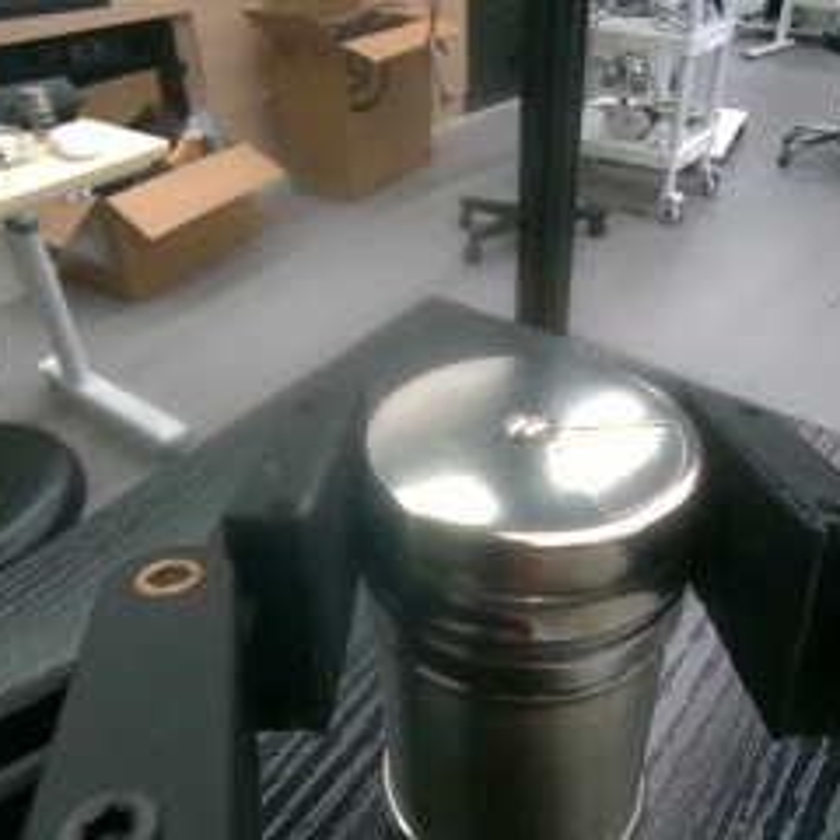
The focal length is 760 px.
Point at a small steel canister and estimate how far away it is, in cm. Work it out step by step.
Position in the image: (533, 456)
Endpoints: (372, 595), (676, 602)
Span in the image = sqrt((676 - 372)^2 + (602 - 595)^2) = 304 px
Actual span ≈ 3.2 cm
Distance from the camera = focal length * actual span / span in the image = 760 * 3.2 / 304 = 8.0 cm
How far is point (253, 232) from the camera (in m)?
2.404
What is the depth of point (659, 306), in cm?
201.8
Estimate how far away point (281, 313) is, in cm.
203.0
